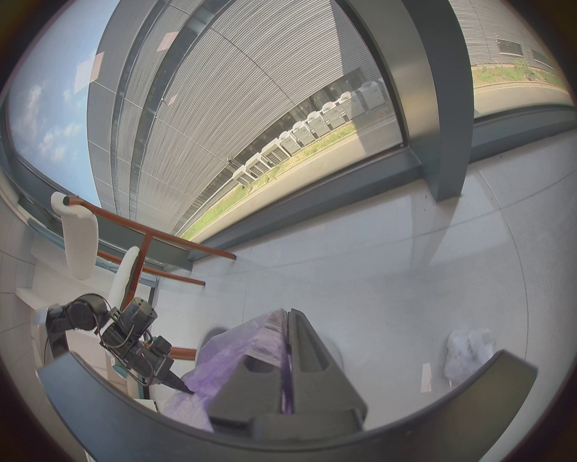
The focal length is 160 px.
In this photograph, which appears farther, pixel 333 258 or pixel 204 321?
pixel 204 321

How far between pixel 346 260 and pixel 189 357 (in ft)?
1.678

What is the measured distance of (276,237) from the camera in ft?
1.869

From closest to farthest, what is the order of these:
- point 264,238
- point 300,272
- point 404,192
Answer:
point 404,192
point 300,272
point 264,238

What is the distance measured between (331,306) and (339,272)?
0.086 m

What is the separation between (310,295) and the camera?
39.4 centimetres

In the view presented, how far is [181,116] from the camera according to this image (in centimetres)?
30.0

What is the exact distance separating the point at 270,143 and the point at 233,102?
0.158 metres

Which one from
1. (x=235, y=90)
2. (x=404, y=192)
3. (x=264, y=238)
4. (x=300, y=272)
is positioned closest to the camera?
(x=235, y=90)

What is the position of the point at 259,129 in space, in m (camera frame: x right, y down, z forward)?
(-0.073, -0.261, 0.355)

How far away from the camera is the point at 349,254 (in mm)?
368

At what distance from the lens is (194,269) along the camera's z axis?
1056mm

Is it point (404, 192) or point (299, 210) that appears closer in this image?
point (404, 192)

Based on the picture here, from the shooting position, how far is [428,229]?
25.9 centimetres

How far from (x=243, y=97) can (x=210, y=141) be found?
0.162m

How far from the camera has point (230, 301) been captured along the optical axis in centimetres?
61.1

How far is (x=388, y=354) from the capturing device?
22.5 cm

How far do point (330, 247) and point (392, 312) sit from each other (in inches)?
8.63

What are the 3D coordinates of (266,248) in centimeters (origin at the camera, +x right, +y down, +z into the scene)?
(-8.0, 6.3, 58.5)

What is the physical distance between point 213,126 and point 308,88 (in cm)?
25.1

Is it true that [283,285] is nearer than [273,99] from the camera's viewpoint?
No

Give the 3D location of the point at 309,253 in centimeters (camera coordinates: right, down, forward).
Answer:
(6.4, 6.3, 44.8)

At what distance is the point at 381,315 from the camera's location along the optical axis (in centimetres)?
26.8
